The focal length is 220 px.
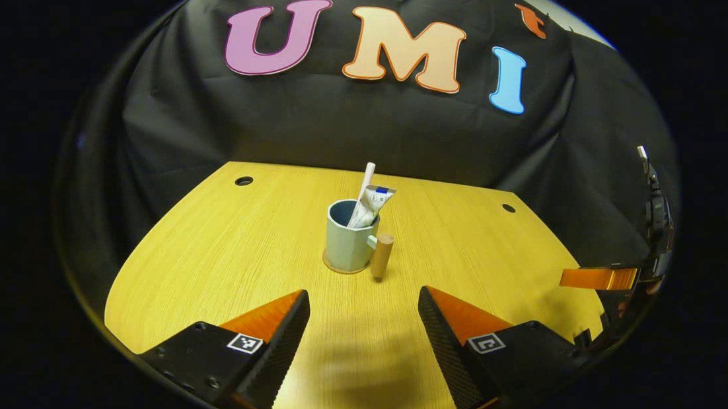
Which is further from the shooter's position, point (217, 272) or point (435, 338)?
point (217, 272)

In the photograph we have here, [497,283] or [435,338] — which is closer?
[435,338]

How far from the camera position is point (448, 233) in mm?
452

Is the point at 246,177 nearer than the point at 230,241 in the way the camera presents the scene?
No

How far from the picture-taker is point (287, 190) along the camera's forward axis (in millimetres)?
520

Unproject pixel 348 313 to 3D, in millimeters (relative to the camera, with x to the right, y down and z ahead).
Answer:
(-22, 174, 262)

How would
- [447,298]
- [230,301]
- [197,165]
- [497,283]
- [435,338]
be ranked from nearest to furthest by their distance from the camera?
[435,338], [447,298], [230,301], [497,283], [197,165]

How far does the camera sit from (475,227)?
484 mm

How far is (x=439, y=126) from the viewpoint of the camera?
0.585 metres

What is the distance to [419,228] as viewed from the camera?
1.498ft

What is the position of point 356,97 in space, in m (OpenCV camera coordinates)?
(-0.022, -0.335, 0.517)

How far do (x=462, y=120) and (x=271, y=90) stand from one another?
0.584 meters

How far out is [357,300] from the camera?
0.283 metres

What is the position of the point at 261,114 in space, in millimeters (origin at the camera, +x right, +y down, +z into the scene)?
(-299, -298, 513)

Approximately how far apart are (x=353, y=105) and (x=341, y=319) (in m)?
0.569

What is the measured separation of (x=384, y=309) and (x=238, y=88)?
70.1cm

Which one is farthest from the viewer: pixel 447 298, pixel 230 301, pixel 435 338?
pixel 230 301

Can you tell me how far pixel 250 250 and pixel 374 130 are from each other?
1.581 feet

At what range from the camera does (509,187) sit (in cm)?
72.6

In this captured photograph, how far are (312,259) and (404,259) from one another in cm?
16.4

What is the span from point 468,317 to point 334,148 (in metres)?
0.600

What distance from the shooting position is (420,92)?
1.687 ft

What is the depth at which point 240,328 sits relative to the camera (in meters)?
0.080
